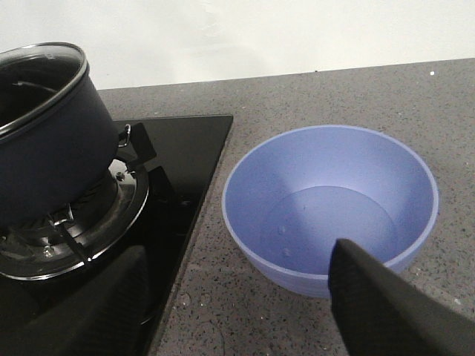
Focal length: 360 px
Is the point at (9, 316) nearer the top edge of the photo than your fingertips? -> no
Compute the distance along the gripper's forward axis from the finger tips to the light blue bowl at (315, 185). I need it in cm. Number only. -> 21.3
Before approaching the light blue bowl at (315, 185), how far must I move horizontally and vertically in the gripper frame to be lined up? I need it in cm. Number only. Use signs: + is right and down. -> (7.3, 6.2)
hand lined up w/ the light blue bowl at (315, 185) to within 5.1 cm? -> no
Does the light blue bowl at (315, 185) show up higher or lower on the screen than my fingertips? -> higher
